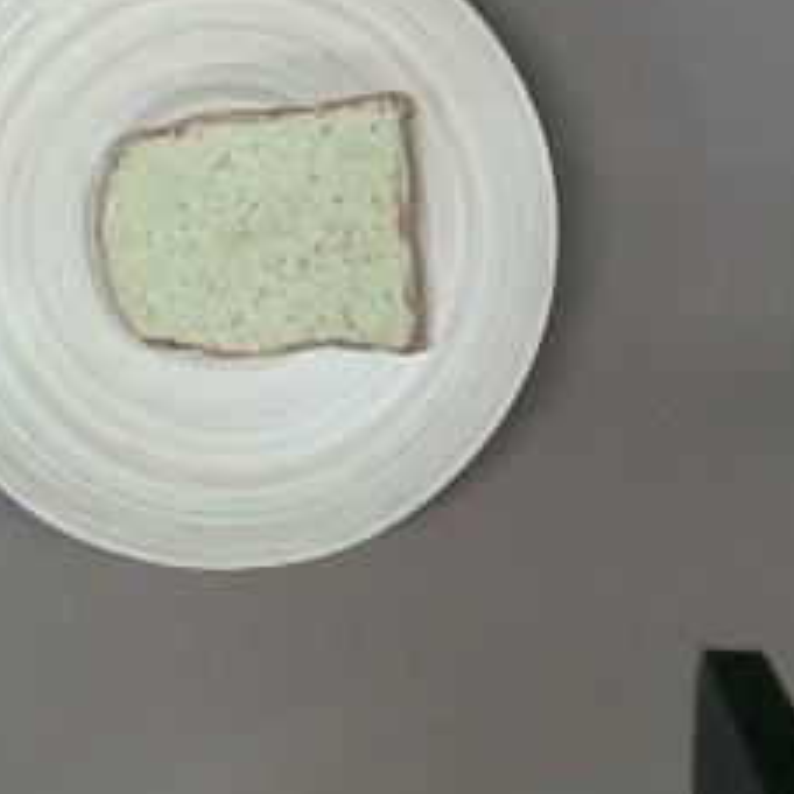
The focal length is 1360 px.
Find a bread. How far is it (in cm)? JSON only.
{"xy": [257, 236], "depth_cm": 61.2}
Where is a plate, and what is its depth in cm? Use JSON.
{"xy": [155, 12], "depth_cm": 61.2}
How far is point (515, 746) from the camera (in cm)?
65.8
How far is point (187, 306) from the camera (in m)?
0.617
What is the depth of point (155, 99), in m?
0.626
